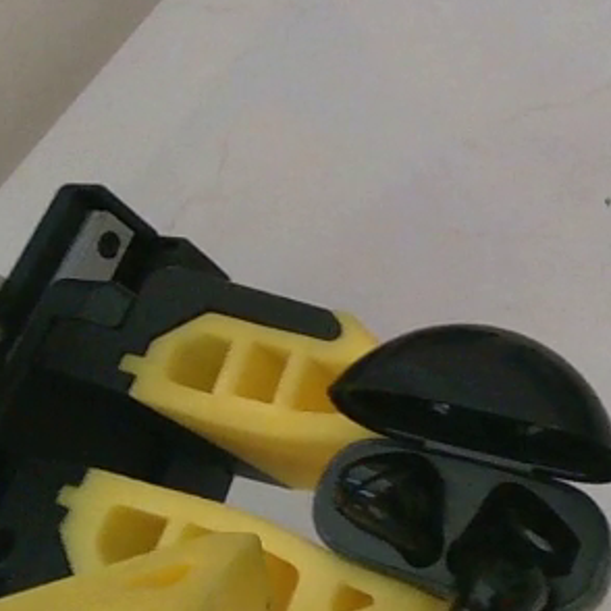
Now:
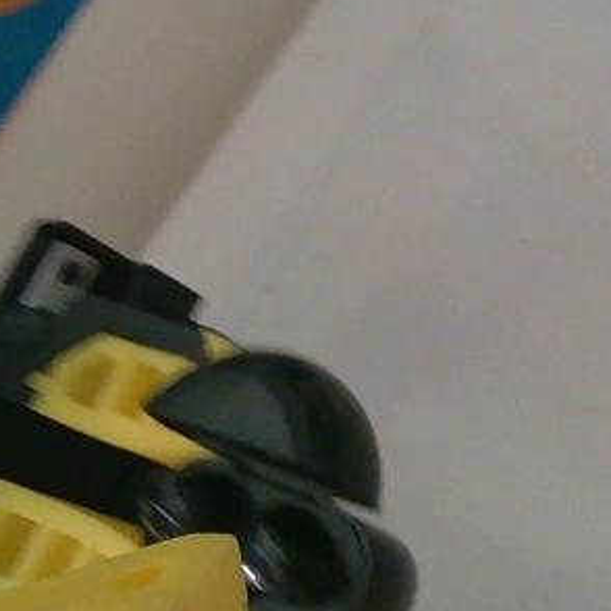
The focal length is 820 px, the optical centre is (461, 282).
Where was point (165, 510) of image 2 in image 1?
moved
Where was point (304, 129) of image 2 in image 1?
[193, 85]
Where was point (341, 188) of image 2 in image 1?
[241, 153]
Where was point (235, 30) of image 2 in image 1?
out of view
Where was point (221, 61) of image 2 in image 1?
out of view
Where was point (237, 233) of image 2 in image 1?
hidden
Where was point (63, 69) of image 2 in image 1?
out of view
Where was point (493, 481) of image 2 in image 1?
hidden
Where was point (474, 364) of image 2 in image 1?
hidden
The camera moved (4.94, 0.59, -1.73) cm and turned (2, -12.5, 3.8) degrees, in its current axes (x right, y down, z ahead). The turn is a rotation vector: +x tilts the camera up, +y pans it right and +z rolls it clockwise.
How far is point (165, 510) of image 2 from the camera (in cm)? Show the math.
In image 1: it moved, so can't triangulate
Estimated depth ≈ 13.3 cm
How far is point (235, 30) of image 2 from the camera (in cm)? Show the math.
In image 1: out of view, so can't triangulate
Estimated depth ≈ 72.3 cm
